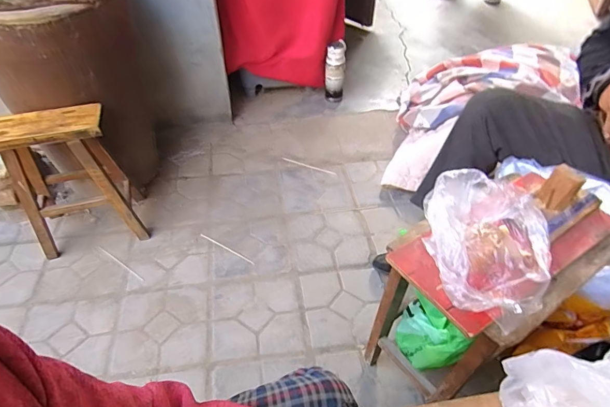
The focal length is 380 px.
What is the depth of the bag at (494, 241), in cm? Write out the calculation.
Endpoints: (502, 180), (503, 333)
True size ≈ 21.7 cm
Apparent size = √((503 - 502)² + (333 - 180)²) = 153 px
Depth = focal length × true size / apparent size = 380 × 21.7 / 153 = 53.9 cm
